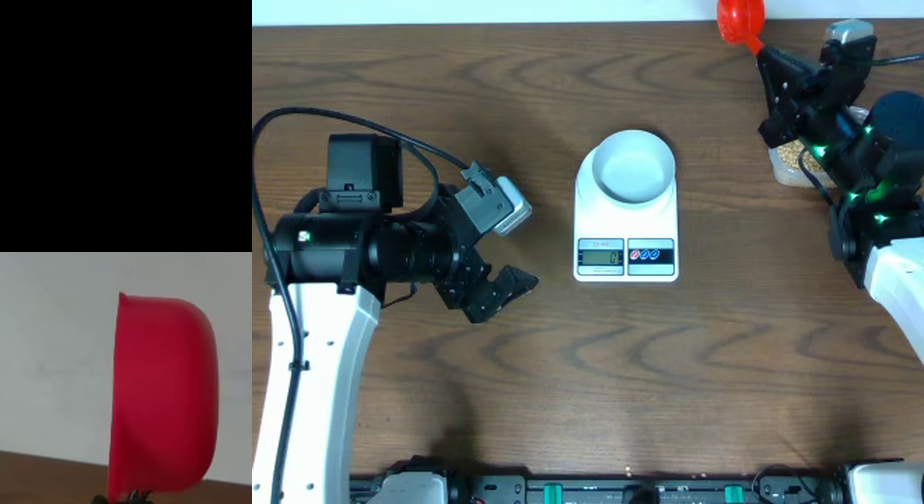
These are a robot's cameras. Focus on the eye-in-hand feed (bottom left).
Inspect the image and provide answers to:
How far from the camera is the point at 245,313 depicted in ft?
1.247

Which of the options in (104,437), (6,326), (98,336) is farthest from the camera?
(104,437)

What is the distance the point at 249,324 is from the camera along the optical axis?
383 millimetres

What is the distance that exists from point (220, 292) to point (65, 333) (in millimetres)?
179

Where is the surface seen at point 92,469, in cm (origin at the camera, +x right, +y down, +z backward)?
(-4.3, 11.8, -58.6)

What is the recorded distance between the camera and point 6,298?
493mm

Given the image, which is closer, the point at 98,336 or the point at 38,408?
the point at 98,336

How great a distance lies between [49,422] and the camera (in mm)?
587

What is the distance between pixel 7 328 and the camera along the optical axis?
51.9cm

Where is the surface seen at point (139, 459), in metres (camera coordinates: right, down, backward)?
(0.003, 0.017, -0.095)

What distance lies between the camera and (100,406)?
52.4cm

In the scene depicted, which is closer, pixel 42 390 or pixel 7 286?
pixel 7 286

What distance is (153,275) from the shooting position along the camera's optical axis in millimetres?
396

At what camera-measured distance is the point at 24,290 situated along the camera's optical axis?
0.474 meters

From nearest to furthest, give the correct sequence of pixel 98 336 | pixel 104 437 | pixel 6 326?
1. pixel 98 336
2. pixel 6 326
3. pixel 104 437

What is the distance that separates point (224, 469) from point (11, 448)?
0.326 metres

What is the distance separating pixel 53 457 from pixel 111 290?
0.954ft

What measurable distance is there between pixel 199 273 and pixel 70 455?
1.073 ft

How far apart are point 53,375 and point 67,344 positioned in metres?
0.056

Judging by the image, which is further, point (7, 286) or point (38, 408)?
point (38, 408)

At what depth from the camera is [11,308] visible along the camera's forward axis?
0.498 meters

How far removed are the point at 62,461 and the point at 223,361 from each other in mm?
297

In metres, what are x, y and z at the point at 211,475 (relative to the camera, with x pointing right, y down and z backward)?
(0.095, 0.108, -0.505)
